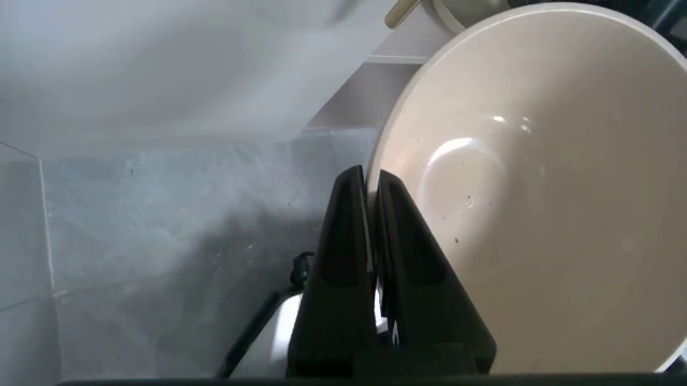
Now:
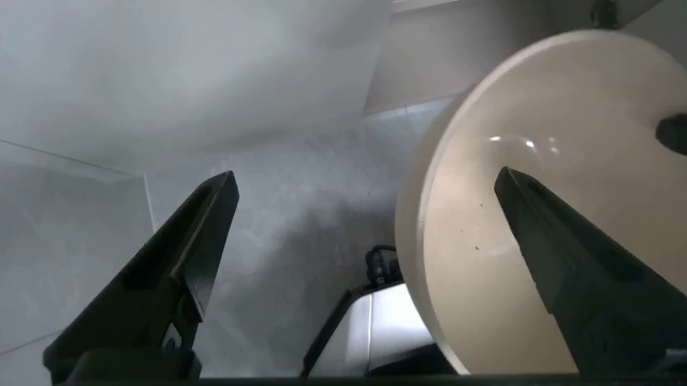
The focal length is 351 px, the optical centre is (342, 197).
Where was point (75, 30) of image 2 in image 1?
[108, 30]
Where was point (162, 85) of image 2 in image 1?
[146, 83]
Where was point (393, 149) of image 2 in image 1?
[315, 165]
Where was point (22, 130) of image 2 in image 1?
out of view
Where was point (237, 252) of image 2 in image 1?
[149, 251]
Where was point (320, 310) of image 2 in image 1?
[232, 313]
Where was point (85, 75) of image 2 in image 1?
[81, 64]
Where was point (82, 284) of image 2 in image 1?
out of view
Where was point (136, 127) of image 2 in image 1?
[88, 114]
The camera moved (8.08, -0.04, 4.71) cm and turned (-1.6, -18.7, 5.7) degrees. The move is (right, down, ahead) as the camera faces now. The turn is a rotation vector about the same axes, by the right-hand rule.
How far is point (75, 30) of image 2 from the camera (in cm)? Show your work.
Same point in image 1: (108, 30)
Lens distortion: small
With the camera's turn undone = (108, 30) rotated by (1.6, 18.7, -5.7) degrees = (233, 59)
Shift in x = 233 − 75 = 158 px
Pixels from centre = 233 − 342 = -109 px
Depth = (focal length × move right − pixels from centre × move ahead) / shift = (351 × 8.08 − (-109) × 4.71) / 158 = (2836.08 − (-513.39)) / 158 = 3349.47 / 158 = 21.2 cm
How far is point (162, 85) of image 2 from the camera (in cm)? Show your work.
Same point in image 1: (146, 83)
Lens distortion: small
With the camera's turn undone = (146, 83) rotated by (1.6, 18.7, -5.7) degrees = (267, 99)
Shift in x = 267 − 162 = 105 px
Pixels from centre = 267 − 342 = -75 px
Depth = (focal length × move right − pixels from centre × move ahead) / shift = (351 × 8.08 − (-75) × 4.71) / 105 = (2836.08 − (-353.25)) / 105 = 3189.33 / 105 = 30.4 cm
